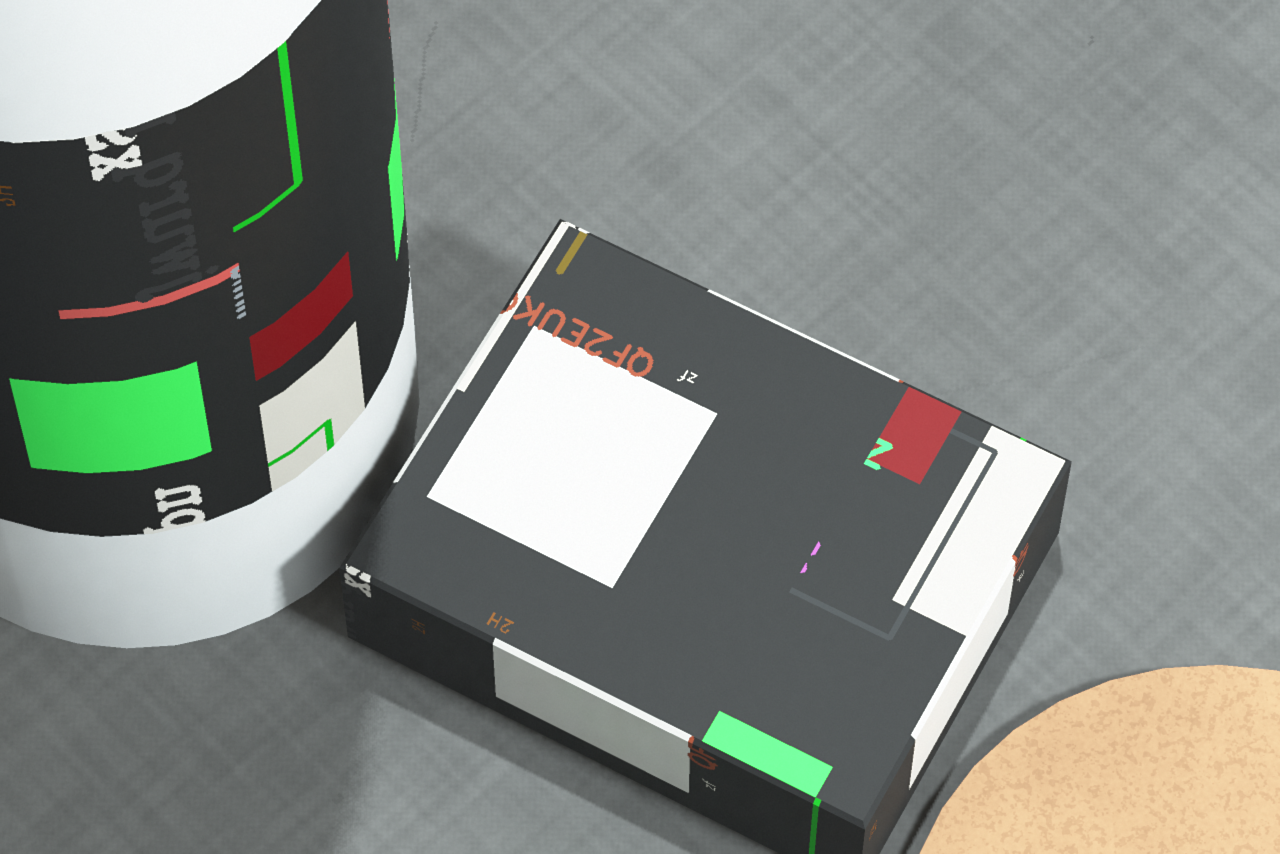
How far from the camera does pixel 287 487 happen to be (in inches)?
28.42

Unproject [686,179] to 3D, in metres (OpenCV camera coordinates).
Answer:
(0.008, -0.041, 0.791)

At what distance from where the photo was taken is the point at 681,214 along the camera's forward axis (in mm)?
788

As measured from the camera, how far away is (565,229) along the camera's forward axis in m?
0.76

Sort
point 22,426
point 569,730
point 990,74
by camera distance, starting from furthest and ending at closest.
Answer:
point 990,74, point 569,730, point 22,426

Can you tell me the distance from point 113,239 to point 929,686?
153 millimetres

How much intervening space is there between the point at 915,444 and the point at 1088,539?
3.9 cm

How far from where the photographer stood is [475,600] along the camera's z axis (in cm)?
72.6

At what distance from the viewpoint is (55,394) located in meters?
0.68

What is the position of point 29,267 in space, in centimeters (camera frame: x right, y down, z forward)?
(-8.1, -2.1, 64.3)

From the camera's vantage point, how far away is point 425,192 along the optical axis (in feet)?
2.59

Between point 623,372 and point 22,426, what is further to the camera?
point 623,372

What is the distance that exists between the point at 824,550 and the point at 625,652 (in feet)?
0.11

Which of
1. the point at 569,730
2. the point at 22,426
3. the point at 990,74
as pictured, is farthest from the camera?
the point at 990,74

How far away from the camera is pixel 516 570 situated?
72.9cm

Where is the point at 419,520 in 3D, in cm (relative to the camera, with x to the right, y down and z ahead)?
(-3.4, 1.4, 73.2)

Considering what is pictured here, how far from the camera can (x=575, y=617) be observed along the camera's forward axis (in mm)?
725

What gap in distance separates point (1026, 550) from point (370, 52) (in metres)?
0.14

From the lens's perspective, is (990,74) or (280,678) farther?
(990,74)

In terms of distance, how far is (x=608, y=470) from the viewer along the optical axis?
2.416 feet

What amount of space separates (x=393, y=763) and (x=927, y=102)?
0.15 metres

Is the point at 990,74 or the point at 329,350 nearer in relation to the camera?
the point at 329,350

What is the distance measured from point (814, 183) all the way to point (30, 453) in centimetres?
15.7
